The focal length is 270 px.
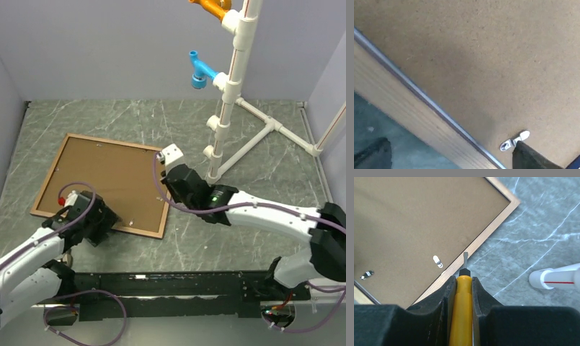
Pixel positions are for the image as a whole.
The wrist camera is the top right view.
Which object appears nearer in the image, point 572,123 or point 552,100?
point 552,100

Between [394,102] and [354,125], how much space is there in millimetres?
26

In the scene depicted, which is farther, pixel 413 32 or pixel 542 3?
pixel 542 3

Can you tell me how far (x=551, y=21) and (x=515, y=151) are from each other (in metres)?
0.076

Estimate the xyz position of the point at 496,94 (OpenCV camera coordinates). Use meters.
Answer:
(0.017, 0.006, 0.160)

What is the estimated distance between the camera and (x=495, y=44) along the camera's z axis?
0.474ft

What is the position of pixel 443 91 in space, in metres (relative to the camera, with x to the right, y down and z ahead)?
(-0.012, 0.004, 0.141)

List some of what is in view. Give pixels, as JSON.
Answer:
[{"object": "small metal clip", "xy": [514, 141]}]

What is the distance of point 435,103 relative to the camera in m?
0.142

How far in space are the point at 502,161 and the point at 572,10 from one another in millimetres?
110

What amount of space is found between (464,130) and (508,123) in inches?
1.32

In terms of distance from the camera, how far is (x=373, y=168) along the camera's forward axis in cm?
11.9

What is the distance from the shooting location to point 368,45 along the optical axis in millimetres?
114

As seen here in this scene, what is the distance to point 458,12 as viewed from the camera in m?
0.127

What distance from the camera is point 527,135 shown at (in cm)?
19.3

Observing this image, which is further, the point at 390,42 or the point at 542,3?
the point at 542,3

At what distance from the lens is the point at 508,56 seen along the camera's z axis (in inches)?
5.98

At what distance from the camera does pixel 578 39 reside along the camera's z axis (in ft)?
0.571
